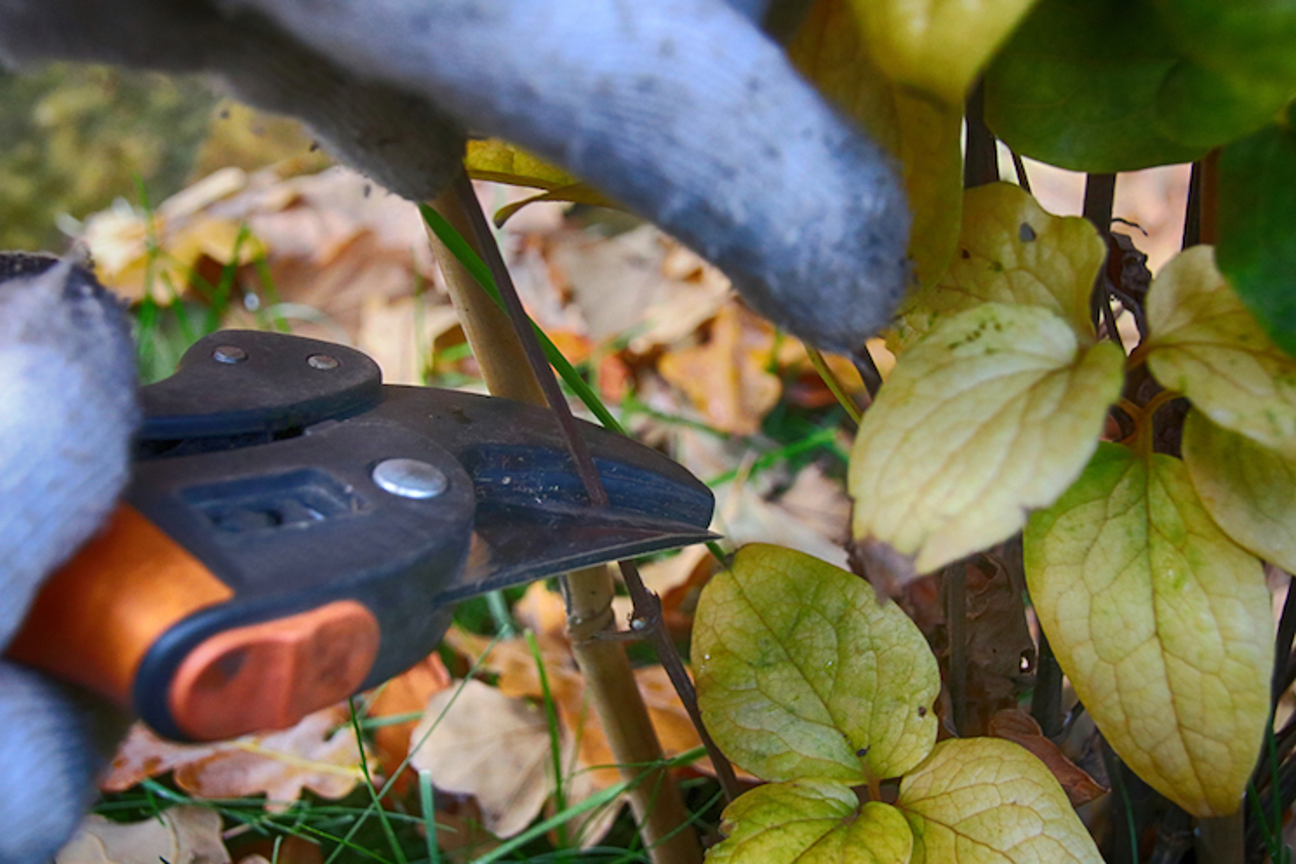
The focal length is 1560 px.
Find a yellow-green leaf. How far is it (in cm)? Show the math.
Pixel: (1157, 624)
Endpoints: (1095, 454), (1230, 812)
Size in pixels = √((1230 − 1095)² + (812 − 454)²) = 383 px
Real size ≈ 6.7 cm
Depth = focal length × real size ÷ size in pixels = 1560 × 6.7 ÷ 383 = 27.3 cm
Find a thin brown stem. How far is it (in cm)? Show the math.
Pixel: (592, 477)
Endpoints: (461, 174), (733, 795)
Size in pixels = √((733 − 461)² + (795 − 174)²) = 678 px
Real size ≈ 12.6 cm
Depth = focal length × real size ÷ size in pixels = 1560 × 12.6 ÷ 678 = 29.0 cm
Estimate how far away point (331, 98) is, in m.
0.249
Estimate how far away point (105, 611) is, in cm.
23.4
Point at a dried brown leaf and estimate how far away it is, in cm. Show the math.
Pixel: (249, 762)
Endpoints: (110, 769), (357, 758)
Size in pixels = √((357 − 110)² + (769 − 758)²) = 247 px
Real size ≈ 7.0 cm
Depth = focal length × real size ÷ size in pixels = 1560 × 7.0 ÷ 247 = 44.2 cm
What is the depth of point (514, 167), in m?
0.316
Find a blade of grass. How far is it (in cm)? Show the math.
Pixel: (500, 301)
Endpoints: (421, 204), (621, 433)
Size in pixels = √((621 − 421)² + (433 − 204)²) = 304 px
Real size ≈ 6.0 cm
Depth = focal length × real size ÷ size in pixels = 1560 × 6.0 ÷ 304 = 30.8 cm
